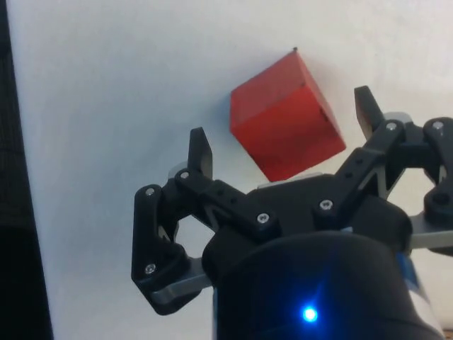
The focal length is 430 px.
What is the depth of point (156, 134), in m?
0.297
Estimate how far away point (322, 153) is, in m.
0.242
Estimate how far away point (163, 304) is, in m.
0.156
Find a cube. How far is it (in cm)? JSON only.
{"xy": [287, 117], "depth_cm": 22.9}
